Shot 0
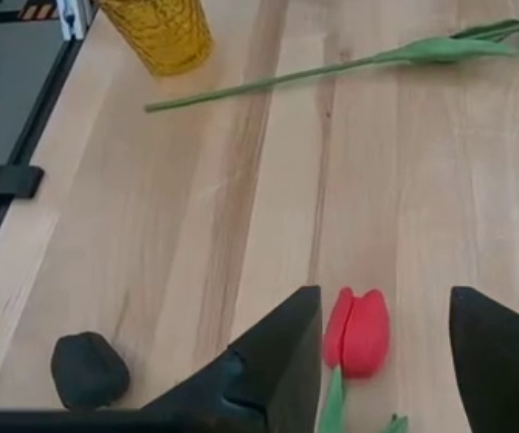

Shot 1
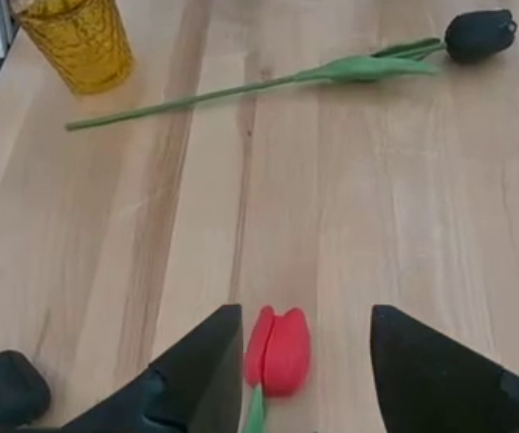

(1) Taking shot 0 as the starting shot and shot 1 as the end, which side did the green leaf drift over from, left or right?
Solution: right
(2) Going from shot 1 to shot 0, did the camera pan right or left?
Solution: left
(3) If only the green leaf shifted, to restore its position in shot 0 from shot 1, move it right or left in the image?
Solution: right
